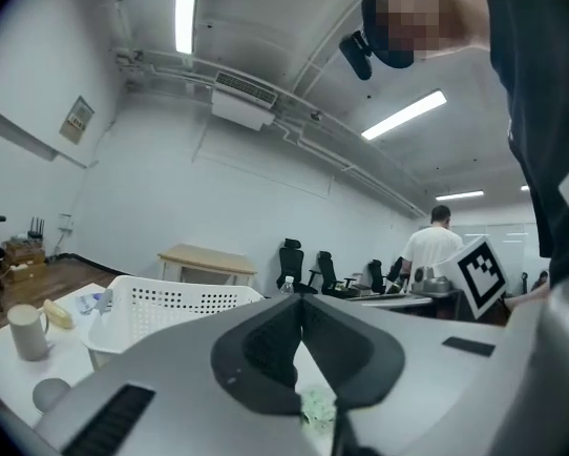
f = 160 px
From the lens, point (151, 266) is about 2.11 m away.
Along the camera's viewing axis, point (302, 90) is 2.14 m out.
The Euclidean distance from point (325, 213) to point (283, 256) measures 1.34 m.
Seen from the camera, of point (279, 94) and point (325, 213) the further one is point (325, 213).
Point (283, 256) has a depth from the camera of 2.64 m.
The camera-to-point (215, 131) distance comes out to 2.41 m.
